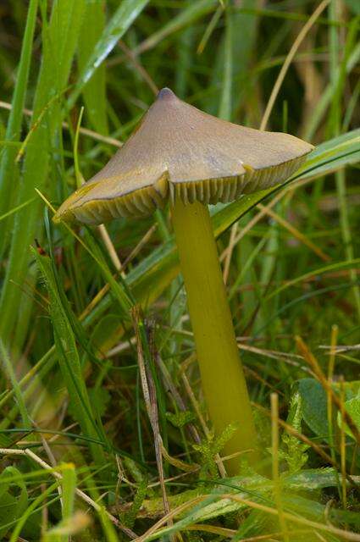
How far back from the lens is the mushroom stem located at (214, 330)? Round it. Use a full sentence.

The photo places the mushroom stem located at (214, 330) at a depth of 21 cm.

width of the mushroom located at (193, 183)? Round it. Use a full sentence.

The real-world width of the mushroom located at (193, 183) is close to 5 cm.

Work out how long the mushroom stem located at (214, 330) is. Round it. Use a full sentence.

Tip to tip, the mushroom stem located at (214, 330) measures about 5 cm.

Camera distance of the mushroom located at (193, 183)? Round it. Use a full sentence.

The mushroom located at (193, 183) lies at roughly 18 cm from the camera.

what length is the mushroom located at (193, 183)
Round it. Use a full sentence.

At full length, the mushroom located at (193, 183) measures close to 7 cm.

